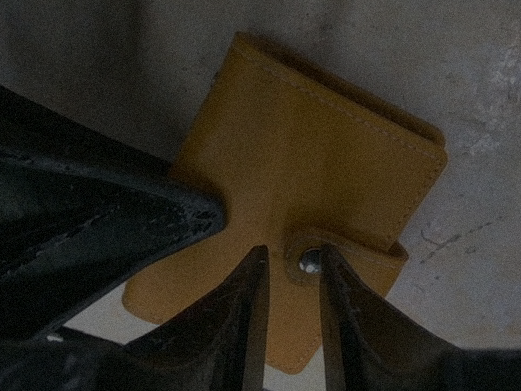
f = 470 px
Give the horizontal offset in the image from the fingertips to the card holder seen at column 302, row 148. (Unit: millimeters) 3 to the right
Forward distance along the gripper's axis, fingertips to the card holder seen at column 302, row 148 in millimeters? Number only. 21
